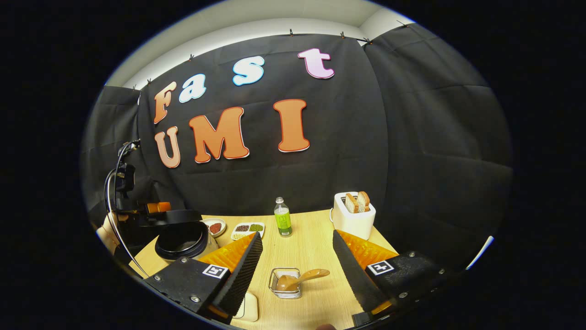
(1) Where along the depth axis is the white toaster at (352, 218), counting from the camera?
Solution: Roughly 39.2 cm.
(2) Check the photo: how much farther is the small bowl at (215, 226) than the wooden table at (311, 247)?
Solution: Roughly 16.2 cm.
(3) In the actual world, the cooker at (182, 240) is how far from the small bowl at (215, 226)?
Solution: Roughly 21.9 cm.
